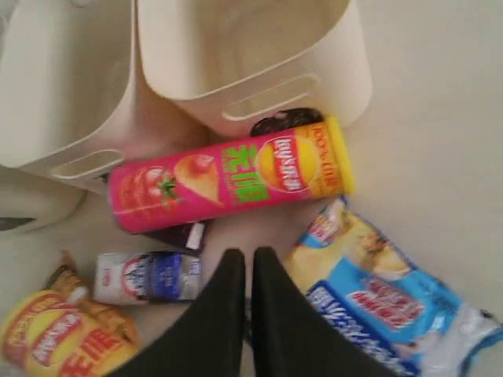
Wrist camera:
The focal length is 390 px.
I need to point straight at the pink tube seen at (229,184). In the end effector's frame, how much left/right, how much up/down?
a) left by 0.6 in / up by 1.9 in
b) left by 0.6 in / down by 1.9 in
b)

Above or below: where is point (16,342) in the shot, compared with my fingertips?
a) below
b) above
a)

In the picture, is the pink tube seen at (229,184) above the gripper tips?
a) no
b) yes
b)

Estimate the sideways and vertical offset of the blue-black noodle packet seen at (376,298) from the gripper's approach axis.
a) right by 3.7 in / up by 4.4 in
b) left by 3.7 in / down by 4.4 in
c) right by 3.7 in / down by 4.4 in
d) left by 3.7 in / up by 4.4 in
c)

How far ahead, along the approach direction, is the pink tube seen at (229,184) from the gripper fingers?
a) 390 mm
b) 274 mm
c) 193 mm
c)

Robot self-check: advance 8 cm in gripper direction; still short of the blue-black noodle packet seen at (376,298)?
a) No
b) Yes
b)

